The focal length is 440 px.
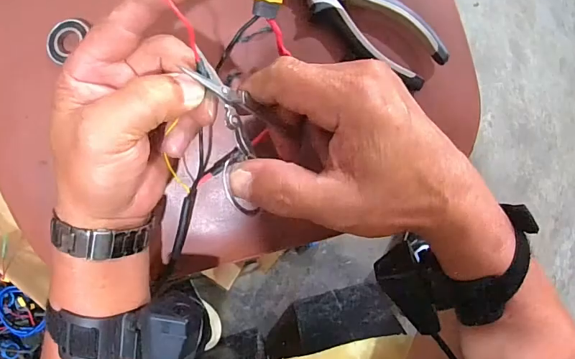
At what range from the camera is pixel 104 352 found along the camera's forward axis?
241 millimetres

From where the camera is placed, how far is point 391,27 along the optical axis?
29.6cm

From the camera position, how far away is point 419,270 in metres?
0.288

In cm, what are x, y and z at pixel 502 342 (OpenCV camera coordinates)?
(15.3, 10.4, 26.2)

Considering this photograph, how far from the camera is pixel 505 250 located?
9.34 inches

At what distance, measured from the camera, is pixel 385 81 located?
21.8 centimetres

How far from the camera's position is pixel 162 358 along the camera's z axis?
245 millimetres

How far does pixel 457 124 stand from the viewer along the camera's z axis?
0.310m

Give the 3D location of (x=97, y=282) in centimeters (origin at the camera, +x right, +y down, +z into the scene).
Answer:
(-10.8, 6.0, 23.3)

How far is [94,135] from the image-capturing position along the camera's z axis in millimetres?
191

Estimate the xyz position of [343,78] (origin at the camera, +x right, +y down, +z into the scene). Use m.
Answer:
(0.028, -0.047, 0.207)

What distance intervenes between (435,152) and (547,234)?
2.624 feet

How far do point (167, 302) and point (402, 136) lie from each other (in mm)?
164

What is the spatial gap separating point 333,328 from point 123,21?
584 millimetres

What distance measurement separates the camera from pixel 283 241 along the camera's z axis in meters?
0.318
